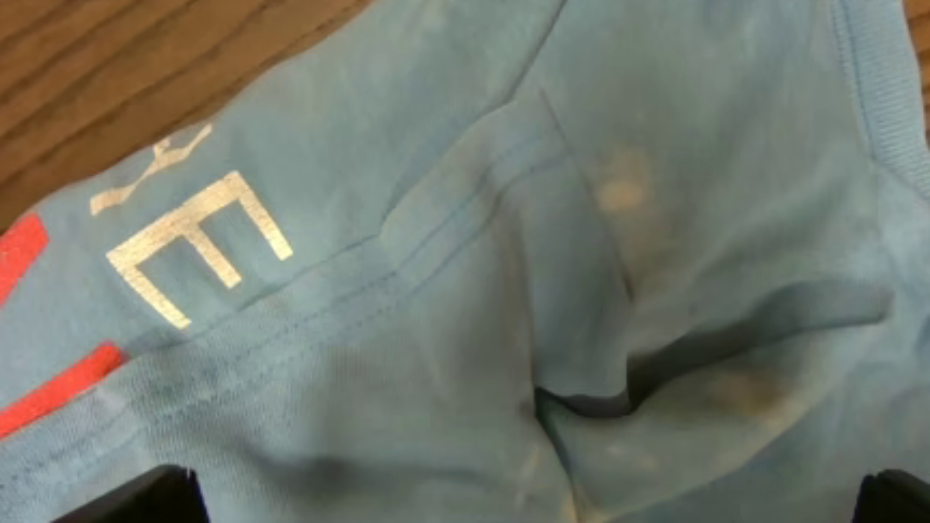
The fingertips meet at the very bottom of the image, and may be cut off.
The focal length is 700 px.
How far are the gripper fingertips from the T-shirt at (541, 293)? 2.6 inches
